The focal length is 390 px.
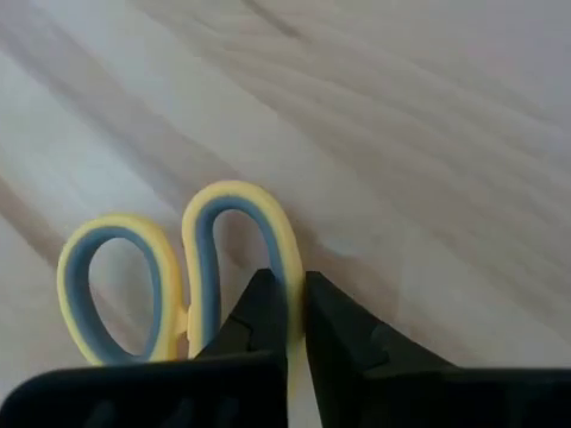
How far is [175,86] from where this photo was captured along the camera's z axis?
136 mm

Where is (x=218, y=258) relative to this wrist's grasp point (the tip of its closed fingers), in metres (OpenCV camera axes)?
(-0.024, -0.006, 0.009)

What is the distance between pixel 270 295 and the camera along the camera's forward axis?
0.286ft

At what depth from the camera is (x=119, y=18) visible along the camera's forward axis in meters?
0.142

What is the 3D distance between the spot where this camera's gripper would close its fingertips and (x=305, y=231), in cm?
2.0

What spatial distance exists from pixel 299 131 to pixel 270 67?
2.5 cm

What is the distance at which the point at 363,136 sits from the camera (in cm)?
12.4

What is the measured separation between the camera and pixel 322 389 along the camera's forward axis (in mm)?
83

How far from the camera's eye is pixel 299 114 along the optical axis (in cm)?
12.8

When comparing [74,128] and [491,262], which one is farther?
[74,128]

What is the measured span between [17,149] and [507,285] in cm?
17.7

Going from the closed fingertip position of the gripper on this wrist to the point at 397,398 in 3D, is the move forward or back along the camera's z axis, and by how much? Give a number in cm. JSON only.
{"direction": "back", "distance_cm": 6.2}

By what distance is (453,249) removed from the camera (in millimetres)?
117

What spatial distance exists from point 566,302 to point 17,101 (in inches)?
7.89

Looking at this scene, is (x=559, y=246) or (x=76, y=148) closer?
(x=559, y=246)

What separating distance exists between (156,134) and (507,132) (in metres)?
0.113

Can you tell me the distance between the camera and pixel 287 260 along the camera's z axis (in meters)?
0.103

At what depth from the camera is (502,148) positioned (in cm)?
11.7

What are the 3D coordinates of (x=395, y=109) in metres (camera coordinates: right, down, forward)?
(0.034, -0.033, 0.123)

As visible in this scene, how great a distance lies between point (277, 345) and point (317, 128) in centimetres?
8.0

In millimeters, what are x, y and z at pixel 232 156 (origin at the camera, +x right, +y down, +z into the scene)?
(-18, -19, 130)

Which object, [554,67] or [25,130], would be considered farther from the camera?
[25,130]

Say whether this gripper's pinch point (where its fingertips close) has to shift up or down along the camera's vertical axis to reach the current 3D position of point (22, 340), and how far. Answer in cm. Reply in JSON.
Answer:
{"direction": "down", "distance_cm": 2.7}

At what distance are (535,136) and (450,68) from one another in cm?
3.2

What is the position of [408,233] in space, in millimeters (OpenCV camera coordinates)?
(37, 6, 119)
